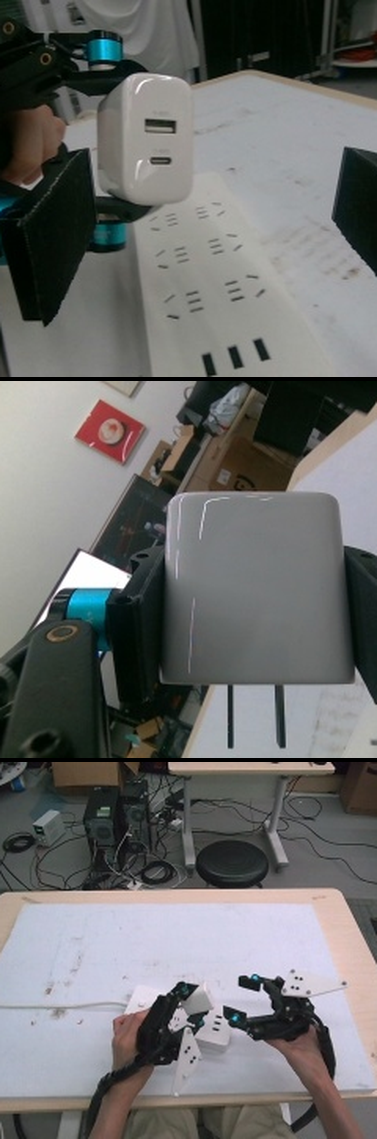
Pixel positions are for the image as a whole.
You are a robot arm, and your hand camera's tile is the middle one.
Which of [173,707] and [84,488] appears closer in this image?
[173,707]

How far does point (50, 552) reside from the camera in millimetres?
3064

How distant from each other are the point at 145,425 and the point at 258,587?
3540 millimetres

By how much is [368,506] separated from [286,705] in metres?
0.206

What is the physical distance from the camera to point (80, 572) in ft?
5.668

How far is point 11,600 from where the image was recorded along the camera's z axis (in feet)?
9.788

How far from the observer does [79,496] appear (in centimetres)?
315.2

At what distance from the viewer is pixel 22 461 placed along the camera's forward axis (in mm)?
3104

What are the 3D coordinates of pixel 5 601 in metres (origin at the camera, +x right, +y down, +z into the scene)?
(-1.506, 0.267, 2.973)

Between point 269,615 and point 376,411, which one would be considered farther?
point 376,411

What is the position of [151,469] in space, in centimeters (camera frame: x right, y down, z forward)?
(-33.7, -93.2, 323.3)

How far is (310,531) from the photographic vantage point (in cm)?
7.9

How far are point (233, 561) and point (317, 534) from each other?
0.022m

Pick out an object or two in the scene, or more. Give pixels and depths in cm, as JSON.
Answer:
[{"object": "white USB charger", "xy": [253, 593], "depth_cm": 7.7}]

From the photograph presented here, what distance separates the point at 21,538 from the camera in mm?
3039

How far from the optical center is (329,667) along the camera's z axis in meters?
0.079

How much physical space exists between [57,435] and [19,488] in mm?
587

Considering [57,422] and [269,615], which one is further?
[57,422]
